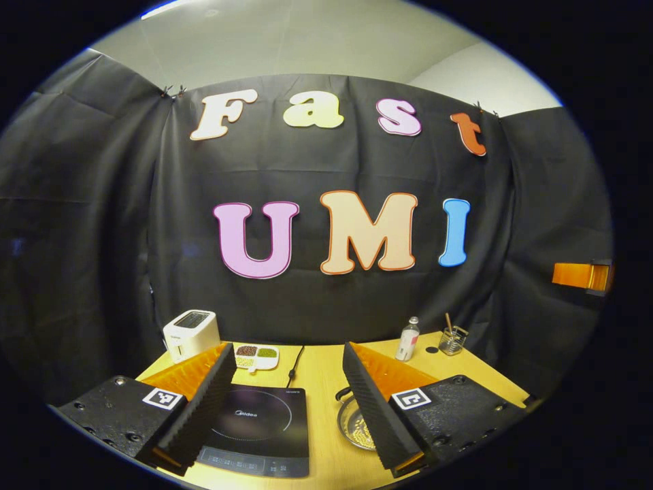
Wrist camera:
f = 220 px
Input: What's the depth of the dark handle at pixel (342, 393) in this frame? Answer in a sentence.
Output: That's 16.8 inches.
Input: How far does the camera sit from the white toaster at pixel (191, 333)? Tell me briefly.
Output: 18.9 inches, roughly.
Input: Give me the depth of the small bottle at pixel (409, 339). Answer in a sentence.
Output: The depth is 22.8 inches.
Input: What's the range from the camera to pixel (185, 293)? Tell me briefly.
Output: About 26.7 inches.
Input: In three-dimensional space, how far apart are the dark handle at pixel (342, 393) and the white toaster at pixel (191, 333)? Tell me briefly.
Output: Just about 17.9 inches.
Input: Using depth, how far is pixel (438, 288) from the small bottle at pixel (409, 339)? Tell me briefly.
Output: roughly 10.8 inches
Input: At what distance from the camera does pixel (438, 288) appear? Tell me briefly.
Output: Around 29.4 inches.
